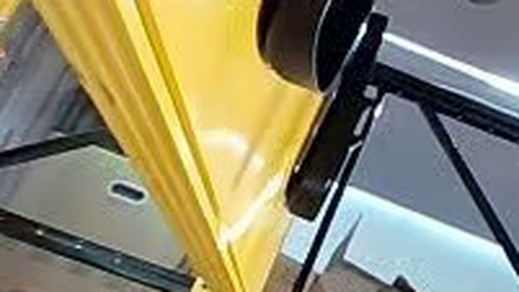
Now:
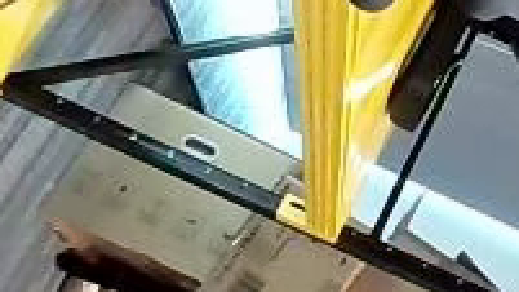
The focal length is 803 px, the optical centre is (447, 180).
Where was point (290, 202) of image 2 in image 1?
[201, 287]
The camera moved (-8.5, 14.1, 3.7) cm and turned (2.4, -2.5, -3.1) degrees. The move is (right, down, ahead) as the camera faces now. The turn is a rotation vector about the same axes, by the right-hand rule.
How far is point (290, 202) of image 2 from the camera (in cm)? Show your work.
In image 1: (201, 287)
Lens distortion: small
With the camera's turn undone = (201, 287) rotated by (-2.4, 2.5, 3.1) degrees = (231, 307)
Parallax in y = 307 - 202 = 105 px
Pixels from centre = 307 - 180 = 127 px
Depth = (focal length * move down - pixels from centre * move ahead) / parallax = (803 * 14.1 - 127 * 3.7) / 105 = (11322.3 - 469.9) / 105 = 10852.4 / 105 = 103.4 cm
